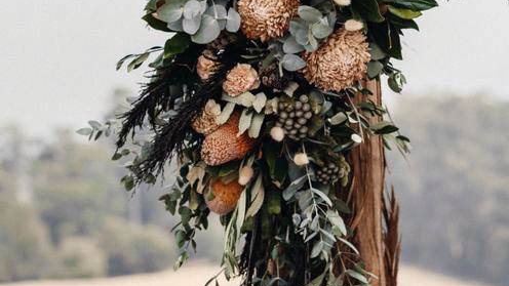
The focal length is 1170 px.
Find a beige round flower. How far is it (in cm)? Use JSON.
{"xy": [338, 62], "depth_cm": 143.9}
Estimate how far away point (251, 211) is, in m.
1.470
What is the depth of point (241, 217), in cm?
145.9
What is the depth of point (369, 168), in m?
1.610
